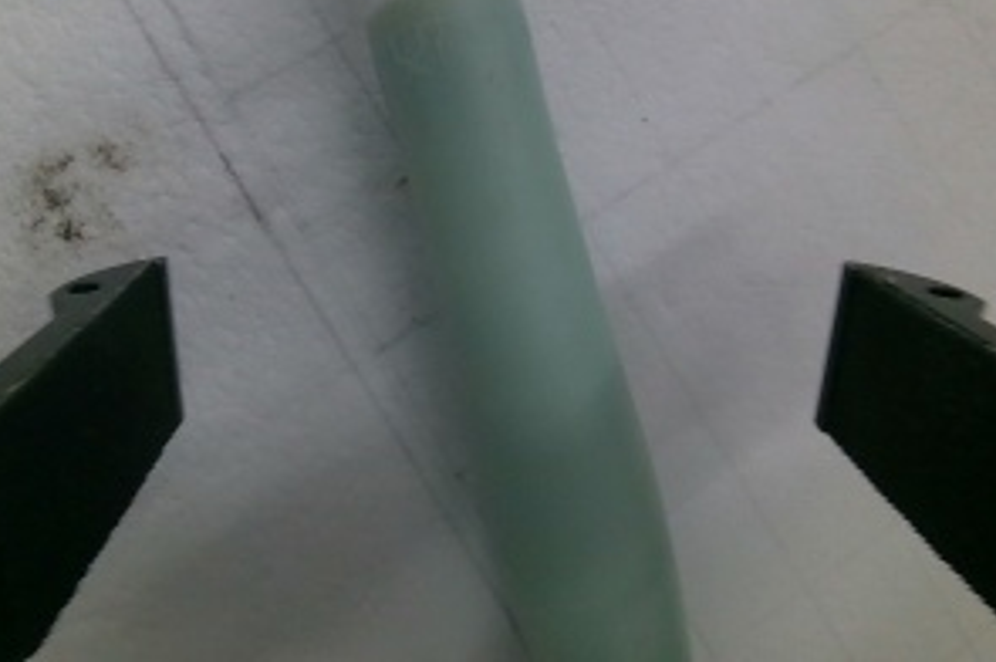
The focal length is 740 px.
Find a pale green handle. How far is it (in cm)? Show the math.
Position in the image: (565, 488)
Edges: (460, 343), (601, 308)
Apparent size = √((601 - 460)² + (343 - 308)²) = 145 px
Real size ≈ 2.0 cm
Depth = focal length × real size / apparent size = 740 × 2.0 / 145 = 10.2 cm
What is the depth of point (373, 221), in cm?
11.9
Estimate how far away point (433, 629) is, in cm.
11.5
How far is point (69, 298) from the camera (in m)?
0.08
